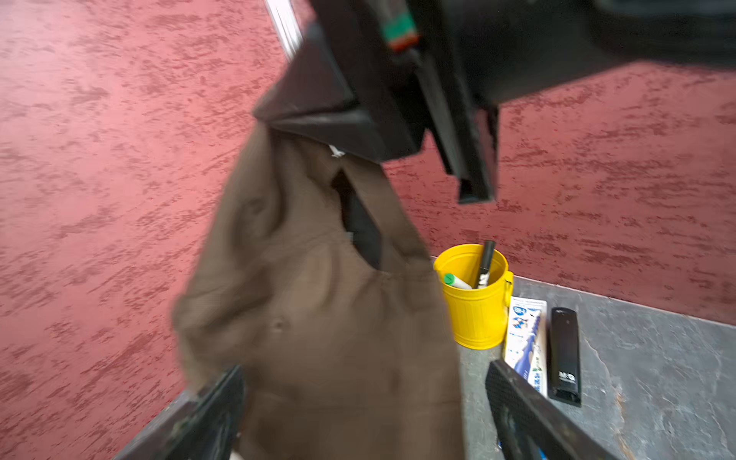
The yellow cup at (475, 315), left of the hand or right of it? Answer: Right for the yellow cup at (475, 315).
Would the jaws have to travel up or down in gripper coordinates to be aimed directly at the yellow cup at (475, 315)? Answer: Move down.
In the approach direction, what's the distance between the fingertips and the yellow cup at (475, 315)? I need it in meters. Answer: It's 0.203 meters.
